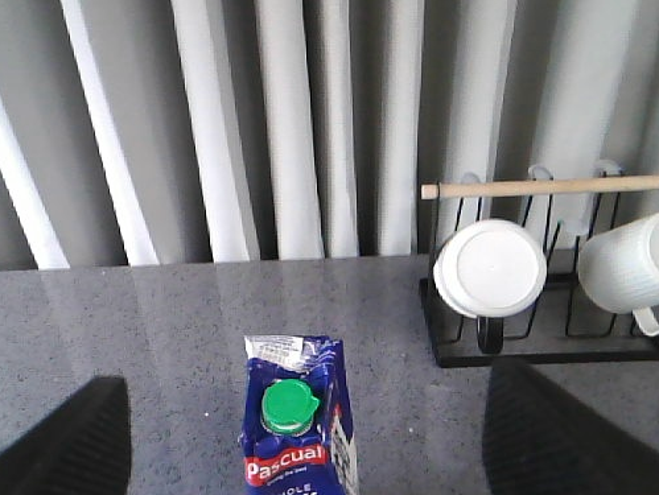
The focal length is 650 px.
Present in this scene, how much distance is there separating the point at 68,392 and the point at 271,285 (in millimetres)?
247

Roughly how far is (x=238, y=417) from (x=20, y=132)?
1.271 feet

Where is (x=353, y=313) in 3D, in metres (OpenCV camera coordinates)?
(0.027, 0.074, 0.725)

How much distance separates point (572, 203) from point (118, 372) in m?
0.50

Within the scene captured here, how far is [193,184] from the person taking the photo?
79.3 centimetres

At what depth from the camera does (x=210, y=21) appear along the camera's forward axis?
2.100 ft

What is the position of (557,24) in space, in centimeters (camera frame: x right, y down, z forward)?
(23.0, -22.4, 65.6)

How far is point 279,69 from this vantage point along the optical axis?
669 mm

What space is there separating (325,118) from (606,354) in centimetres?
37.9

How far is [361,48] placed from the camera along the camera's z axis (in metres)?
0.68

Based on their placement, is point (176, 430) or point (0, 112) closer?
point (176, 430)

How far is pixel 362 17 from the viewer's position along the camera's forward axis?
26.14 inches

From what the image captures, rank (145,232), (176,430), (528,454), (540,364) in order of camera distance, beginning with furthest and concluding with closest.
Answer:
1. (145,232)
2. (540,364)
3. (176,430)
4. (528,454)

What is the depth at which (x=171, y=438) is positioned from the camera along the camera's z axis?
23.56 inches

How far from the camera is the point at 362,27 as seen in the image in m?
0.67

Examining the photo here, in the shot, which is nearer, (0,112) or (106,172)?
(0,112)

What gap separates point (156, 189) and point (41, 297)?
18.6 cm

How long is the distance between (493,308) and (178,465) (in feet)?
1.01

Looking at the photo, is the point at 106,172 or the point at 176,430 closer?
the point at 176,430

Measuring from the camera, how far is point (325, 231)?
31.76 inches

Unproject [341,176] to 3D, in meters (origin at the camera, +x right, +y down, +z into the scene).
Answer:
(0.014, -0.083, 0.747)

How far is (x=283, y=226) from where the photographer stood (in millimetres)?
795

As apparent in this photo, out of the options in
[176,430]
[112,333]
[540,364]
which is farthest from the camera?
[112,333]
